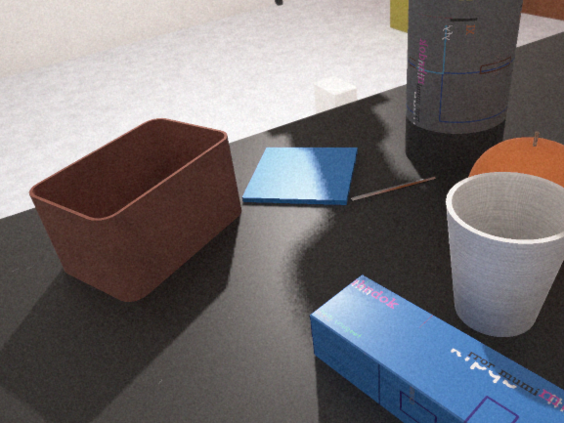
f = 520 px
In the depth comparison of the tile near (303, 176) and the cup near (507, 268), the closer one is the cup.
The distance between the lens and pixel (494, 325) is 31.2 centimeters.
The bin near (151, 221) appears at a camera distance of 37.0 centimeters.
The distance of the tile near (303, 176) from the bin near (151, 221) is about 16.7 centimeters.
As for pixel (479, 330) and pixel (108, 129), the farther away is pixel (108, 129).
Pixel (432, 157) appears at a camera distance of 47.2 centimeters.
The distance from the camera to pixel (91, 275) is 39.0 centimeters.
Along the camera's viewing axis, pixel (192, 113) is 239.6 centimeters out.
